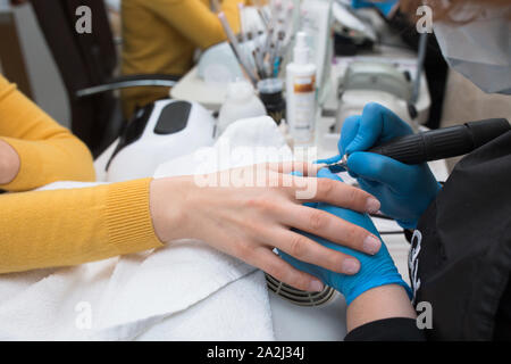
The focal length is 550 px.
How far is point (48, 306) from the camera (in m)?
0.531
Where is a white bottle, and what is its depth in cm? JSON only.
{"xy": [301, 93], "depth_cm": 78.3}
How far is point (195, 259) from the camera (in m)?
0.540
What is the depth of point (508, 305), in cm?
41.4
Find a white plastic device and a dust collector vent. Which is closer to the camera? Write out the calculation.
White plastic device: at (160, 138), depth ≈ 74.2 cm
Dust collector vent: at (299, 294), depth ≈ 55.5 cm
Depths: 55.5 < 74.2
Answer: dust collector vent
